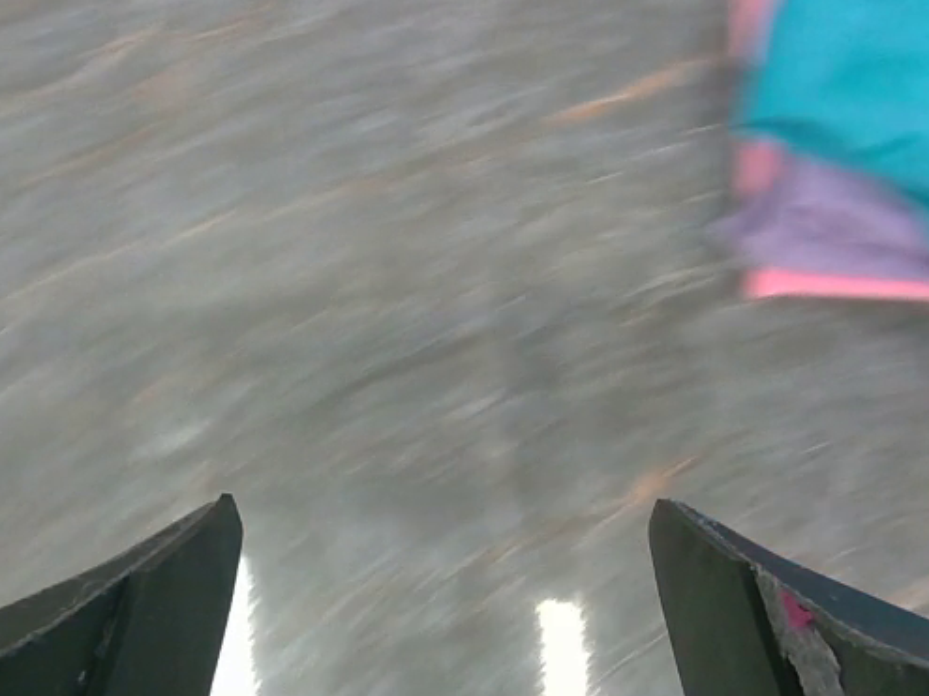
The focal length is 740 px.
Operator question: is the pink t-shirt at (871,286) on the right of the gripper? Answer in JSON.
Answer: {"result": true}
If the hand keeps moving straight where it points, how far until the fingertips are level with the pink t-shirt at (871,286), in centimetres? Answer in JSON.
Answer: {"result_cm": 15.2}
